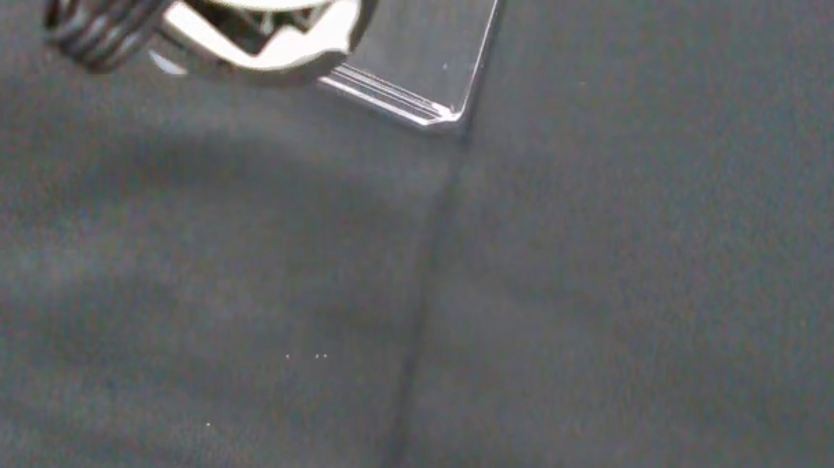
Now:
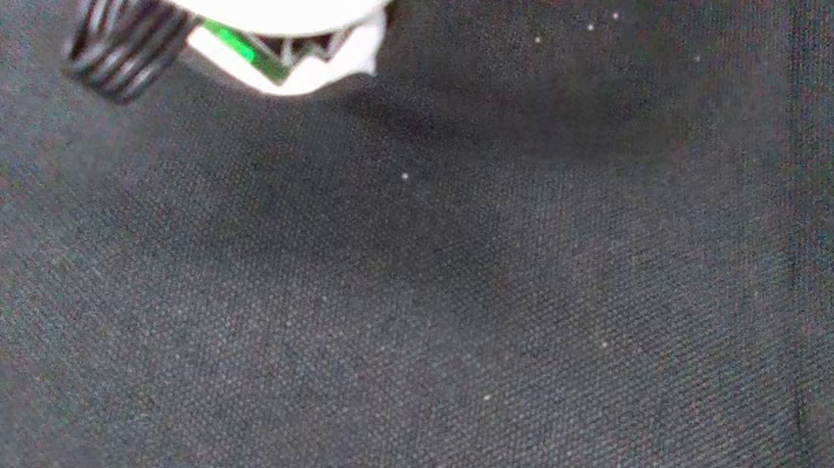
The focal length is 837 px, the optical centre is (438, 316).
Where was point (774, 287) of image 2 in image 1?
out of view
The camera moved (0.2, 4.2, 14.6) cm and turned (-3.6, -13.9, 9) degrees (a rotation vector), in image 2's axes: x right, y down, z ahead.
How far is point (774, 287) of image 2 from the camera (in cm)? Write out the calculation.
Match in image 1: out of view, so can't triangulate
Estimated depth ≈ 12.4 cm
